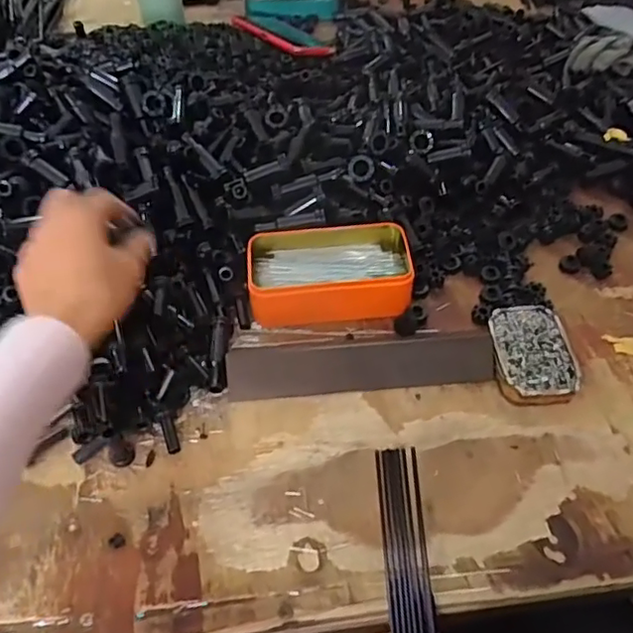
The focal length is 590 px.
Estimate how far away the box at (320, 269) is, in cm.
53.9
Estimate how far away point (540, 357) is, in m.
0.479
